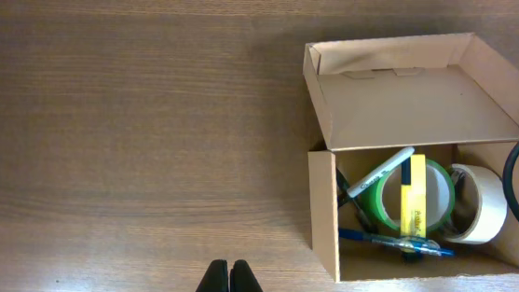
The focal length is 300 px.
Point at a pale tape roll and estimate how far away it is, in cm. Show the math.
Position in the image: (484, 228)
Endpoints: (474, 243), (481, 167)
Size in the image = sqrt((481 - 474)^2 + (243 - 167)^2) = 76 px
True size ≈ 8.4 cm
Distance = focal length * true size / size in the image = 300 * 8.4 / 76 = 33.2 cm
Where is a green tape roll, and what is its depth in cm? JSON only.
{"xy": [441, 203], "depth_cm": 33.6}
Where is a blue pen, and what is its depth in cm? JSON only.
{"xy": [426, 246], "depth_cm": 32.1}
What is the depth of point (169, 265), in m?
0.410
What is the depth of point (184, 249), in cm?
40.9
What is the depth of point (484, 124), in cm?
30.2
